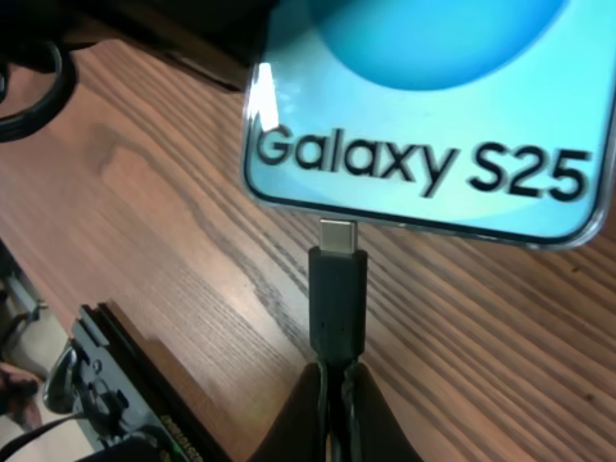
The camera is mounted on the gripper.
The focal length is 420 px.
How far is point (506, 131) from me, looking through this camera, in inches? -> 2.8
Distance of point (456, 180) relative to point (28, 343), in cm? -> 218.0
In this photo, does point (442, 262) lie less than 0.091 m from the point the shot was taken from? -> No.
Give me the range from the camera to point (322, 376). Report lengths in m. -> 0.085
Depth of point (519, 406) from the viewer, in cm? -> 17.6
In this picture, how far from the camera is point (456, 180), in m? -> 0.074
